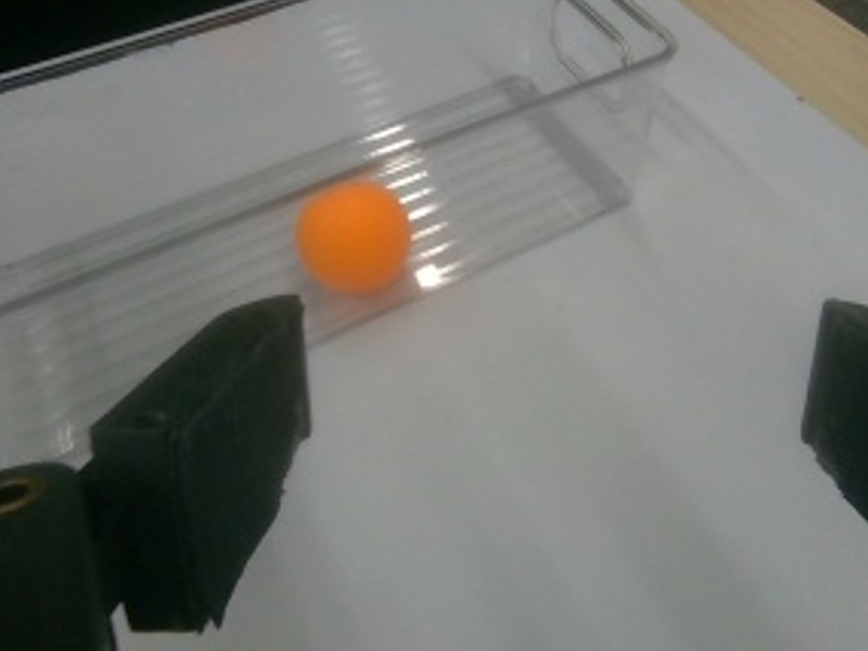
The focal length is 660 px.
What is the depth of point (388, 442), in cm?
21.7
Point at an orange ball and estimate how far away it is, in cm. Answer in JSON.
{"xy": [354, 235], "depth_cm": 21.2}
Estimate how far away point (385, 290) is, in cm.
24.2
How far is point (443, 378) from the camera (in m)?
0.230
